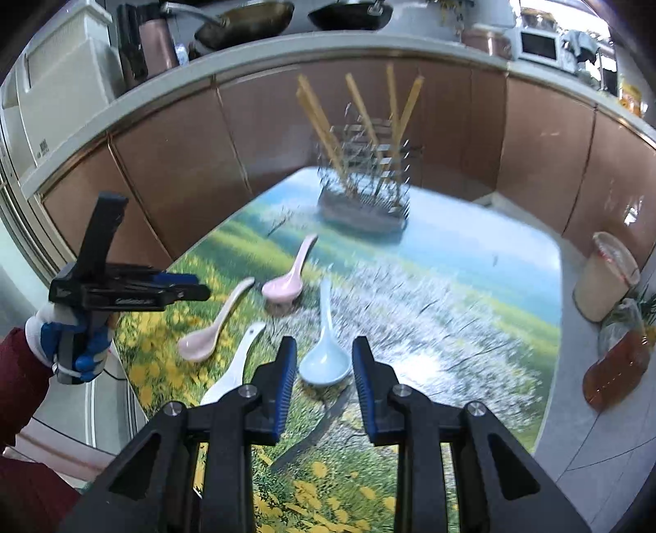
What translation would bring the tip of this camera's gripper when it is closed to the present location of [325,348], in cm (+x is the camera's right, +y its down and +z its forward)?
(-0.1, 3.9, 12.7)

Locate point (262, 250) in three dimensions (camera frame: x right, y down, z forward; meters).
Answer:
(-0.104, -0.043, 0.410)

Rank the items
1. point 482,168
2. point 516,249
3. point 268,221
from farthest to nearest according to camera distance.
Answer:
point 482,168
point 268,221
point 516,249

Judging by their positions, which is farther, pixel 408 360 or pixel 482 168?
pixel 482 168

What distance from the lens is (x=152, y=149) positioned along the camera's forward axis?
402 millimetres

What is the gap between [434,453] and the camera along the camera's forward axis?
0.161ft

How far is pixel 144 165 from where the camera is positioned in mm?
412

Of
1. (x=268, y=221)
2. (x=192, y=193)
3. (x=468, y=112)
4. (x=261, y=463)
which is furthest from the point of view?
(x=468, y=112)

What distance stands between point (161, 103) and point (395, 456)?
0.684 meters

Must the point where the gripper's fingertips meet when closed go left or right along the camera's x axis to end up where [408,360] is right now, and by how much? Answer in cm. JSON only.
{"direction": "right", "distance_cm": 8.7}

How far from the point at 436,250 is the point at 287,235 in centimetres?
24.6

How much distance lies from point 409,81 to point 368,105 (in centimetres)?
16.9

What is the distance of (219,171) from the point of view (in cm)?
51.7

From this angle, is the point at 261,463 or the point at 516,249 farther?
the point at 516,249

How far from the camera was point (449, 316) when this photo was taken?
0.274 m

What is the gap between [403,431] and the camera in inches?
2.46

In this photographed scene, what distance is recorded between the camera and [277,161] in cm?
56.7

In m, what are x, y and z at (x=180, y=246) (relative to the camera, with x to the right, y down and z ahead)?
(-0.379, -0.080, 0.581)

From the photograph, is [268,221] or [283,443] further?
[268,221]

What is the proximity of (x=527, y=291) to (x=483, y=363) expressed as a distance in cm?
13.9

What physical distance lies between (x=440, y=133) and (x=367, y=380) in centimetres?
90.0

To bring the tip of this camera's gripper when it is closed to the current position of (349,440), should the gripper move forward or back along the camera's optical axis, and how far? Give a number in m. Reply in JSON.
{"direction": "forward", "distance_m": 0.074}

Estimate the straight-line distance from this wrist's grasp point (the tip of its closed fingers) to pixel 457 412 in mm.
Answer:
77

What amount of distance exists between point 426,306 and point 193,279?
0.291 metres

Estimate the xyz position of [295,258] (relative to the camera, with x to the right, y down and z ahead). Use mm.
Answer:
(-45, -27, 381)

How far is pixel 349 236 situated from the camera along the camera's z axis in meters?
0.398

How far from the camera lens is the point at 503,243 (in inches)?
13.15
